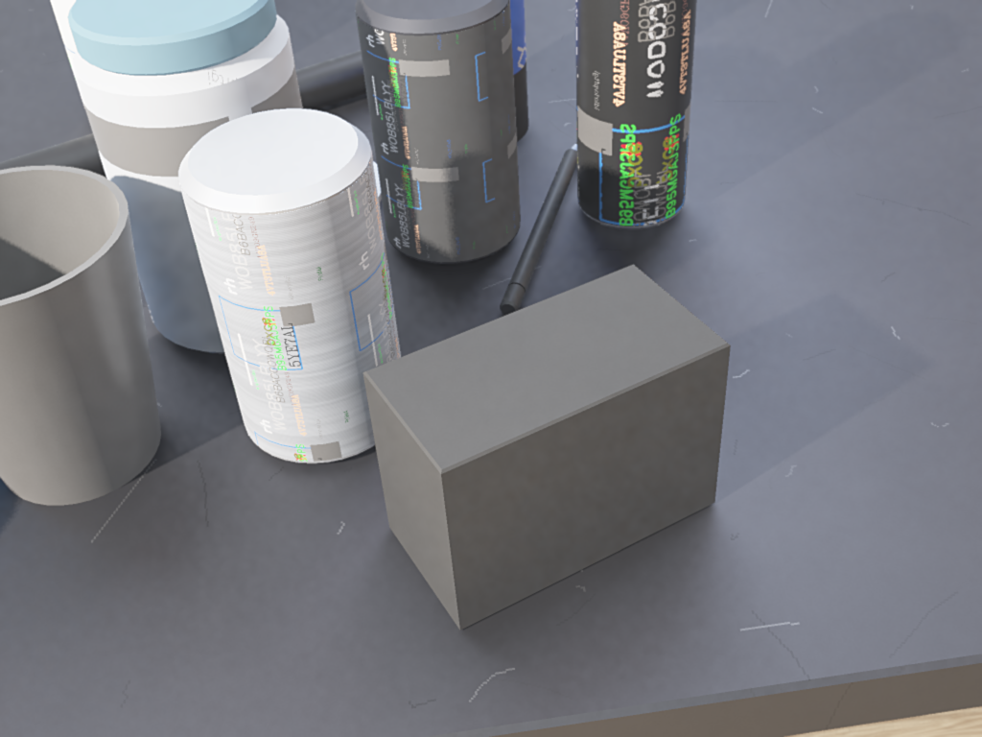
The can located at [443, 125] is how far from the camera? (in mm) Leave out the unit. 494
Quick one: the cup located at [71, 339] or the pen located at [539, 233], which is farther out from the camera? pen
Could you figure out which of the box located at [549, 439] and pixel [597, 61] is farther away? pixel [597, 61]
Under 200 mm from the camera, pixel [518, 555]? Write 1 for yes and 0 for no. 0
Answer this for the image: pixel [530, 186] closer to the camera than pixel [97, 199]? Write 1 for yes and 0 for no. 0
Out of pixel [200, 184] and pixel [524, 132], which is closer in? pixel [200, 184]
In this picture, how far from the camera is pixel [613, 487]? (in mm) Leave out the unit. 384
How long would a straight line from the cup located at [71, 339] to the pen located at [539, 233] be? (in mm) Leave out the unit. 235
